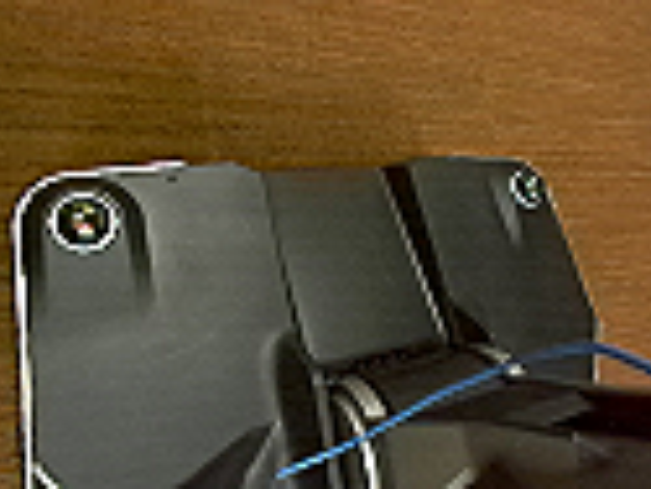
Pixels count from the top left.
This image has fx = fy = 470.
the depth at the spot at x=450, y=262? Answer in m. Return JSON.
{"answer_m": 0.564}
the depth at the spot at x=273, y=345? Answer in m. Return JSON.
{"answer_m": 0.456}
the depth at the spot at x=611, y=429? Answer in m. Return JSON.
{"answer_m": 0.278}
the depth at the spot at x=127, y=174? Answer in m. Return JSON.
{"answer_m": 0.467}
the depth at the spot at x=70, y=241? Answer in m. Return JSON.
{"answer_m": 0.427}
